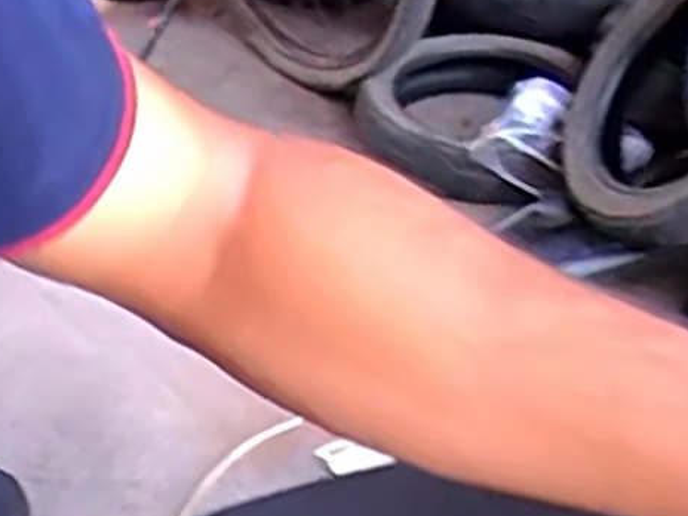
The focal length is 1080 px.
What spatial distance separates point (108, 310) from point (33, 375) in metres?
0.116

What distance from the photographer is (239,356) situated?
414 mm

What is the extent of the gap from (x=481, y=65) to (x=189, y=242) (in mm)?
1371

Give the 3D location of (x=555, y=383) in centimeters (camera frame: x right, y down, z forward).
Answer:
(6.7, 4.0, 36.9)

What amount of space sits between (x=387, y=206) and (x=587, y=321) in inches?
3.11

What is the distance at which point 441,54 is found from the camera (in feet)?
5.675

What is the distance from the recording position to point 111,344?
1.267 meters

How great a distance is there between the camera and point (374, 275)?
1.299 ft

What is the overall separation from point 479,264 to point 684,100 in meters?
1.150

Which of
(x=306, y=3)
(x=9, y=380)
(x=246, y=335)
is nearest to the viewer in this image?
(x=246, y=335)

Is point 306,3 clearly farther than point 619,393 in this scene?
Yes

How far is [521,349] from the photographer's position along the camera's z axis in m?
0.375

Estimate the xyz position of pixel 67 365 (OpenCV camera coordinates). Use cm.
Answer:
(-32.6, 12.7, 125.7)

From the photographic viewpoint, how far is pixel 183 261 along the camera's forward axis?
0.409 metres

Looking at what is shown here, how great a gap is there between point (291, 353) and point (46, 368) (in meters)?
0.920

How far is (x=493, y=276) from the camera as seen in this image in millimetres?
385

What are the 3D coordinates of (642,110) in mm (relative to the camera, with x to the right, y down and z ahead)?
(401, -204, 1520)

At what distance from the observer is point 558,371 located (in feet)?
1.209

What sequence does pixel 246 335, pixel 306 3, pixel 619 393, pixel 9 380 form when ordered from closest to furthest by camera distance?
pixel 619 393 < pixel 246 335 < pixel 9 380 < pixel 306 3

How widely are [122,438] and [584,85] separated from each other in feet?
2.565

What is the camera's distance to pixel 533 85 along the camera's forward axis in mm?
1495
